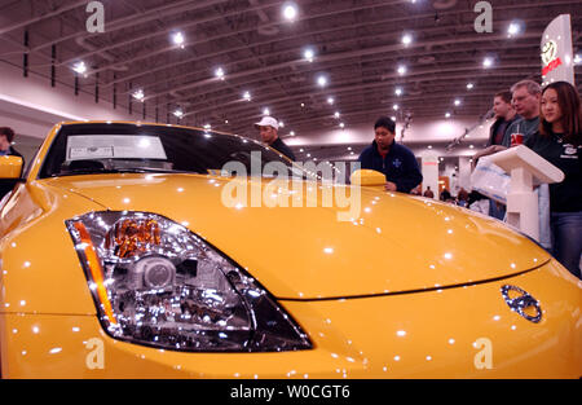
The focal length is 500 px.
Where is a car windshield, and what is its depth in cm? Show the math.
Location: (155, 152)
Opposite edges: (49, 149), (311, 175)
Span in the image = sqrt((311 - 49)^2 + (175 - 149)^2) = 263 px
Real span: about 112.2 cm
Distance = focal length * real span / span in the image = 500 * 112.2 / 263 = 213.3 cm
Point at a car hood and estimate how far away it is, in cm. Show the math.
Location: (322, 237)
Opposite edges: (51, 183), (539, 264)
Span in the image = sqrt((539 - 51)^2 + (264 - 183)^2) = 495 px
Real span: about 129.9 cm
Distance = focal length * real span / span in the image = 500 * 129.9 / 495 = 131.2 cm
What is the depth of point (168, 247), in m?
1.21
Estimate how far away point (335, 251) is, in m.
1.24
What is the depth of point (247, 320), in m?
1.13
